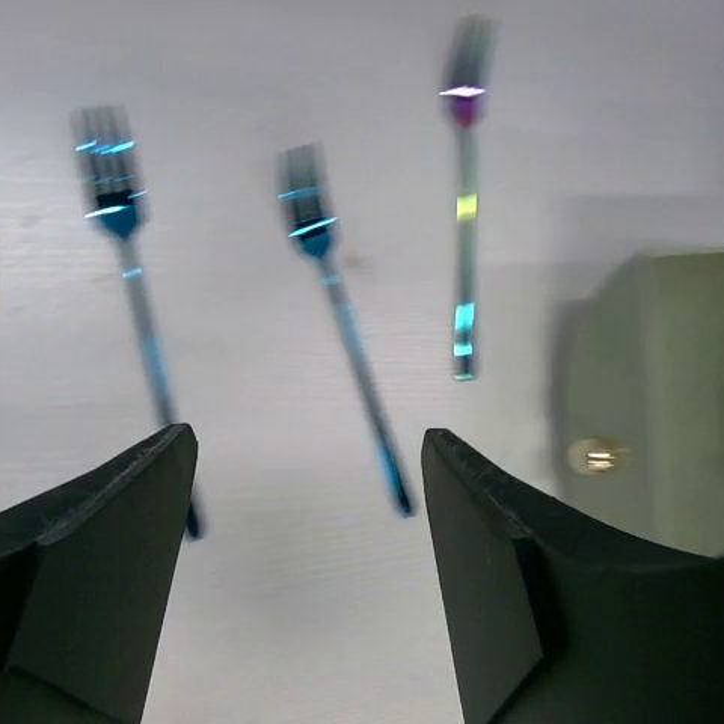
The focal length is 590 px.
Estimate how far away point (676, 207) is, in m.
0.41
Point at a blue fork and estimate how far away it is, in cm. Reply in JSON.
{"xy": [103, 139], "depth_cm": 28.3}
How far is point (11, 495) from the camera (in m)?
0.27
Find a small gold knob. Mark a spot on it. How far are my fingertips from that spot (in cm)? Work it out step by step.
Where the fingertips would meet: pixel (308, 438), depth ≈ 14.9 cm
Small gold knob: pixel (593, 456), depth ≈ 33.4 cm
Ahead = object depth - fingertip depth = 33.4 - 14.9 = 18.5 cm
Right of the fingertips ≈ 15.6 cm
Down from the fingertips ≈ 3.1 cm
Straight-line distance = sqrt(ahead^2 + right^2 + down^2) = sqrt(18.5^2 + 15.6^2 + 3.1^2) = 24.4 cm
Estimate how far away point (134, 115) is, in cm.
28.8
